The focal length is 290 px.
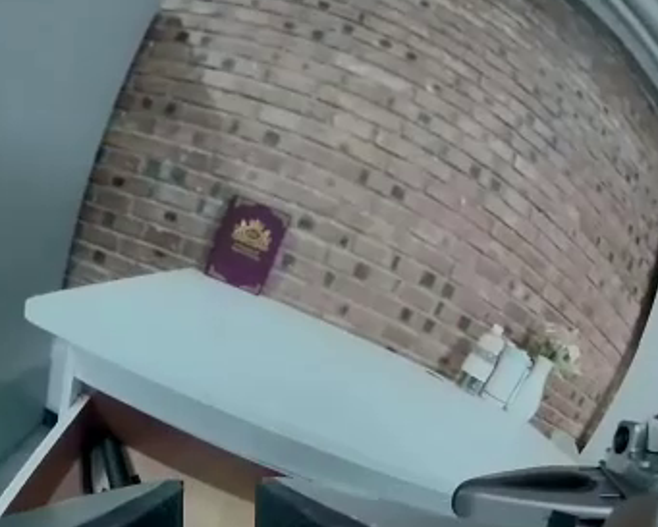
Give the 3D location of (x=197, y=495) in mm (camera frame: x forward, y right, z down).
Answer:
(287, -158, 313)

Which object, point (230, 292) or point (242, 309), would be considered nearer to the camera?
point (242, 309)

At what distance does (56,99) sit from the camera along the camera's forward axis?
418 millimetres

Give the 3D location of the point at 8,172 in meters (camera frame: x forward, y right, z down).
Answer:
(0.341, -0.564, -0.222)

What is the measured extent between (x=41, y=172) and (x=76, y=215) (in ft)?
0.653

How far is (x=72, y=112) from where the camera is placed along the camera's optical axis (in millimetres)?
480

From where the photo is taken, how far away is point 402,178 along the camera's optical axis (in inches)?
33.86

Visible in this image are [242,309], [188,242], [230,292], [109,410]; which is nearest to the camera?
[109,410]

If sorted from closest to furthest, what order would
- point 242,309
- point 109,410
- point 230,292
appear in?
point 109,410 < point 242,309 < point 230,292

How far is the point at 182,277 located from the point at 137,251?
0.257 m

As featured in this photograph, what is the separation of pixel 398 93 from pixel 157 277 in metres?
0.813

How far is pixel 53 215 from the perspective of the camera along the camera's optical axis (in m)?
0.507

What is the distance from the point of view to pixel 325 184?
0.816 meters

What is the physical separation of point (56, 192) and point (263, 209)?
1.691ft

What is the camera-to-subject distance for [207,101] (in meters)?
0.744

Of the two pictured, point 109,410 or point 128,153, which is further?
point 128,153

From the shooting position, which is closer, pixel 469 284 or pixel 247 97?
pixel 247 97

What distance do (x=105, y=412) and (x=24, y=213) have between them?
50.1 cm

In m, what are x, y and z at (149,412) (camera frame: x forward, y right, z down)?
(0.234, -0.179, 0.152)

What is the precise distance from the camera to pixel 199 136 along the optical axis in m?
0.742

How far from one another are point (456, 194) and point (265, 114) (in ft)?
1.868

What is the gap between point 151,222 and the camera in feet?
2.361

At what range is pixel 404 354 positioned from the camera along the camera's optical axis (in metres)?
0.886
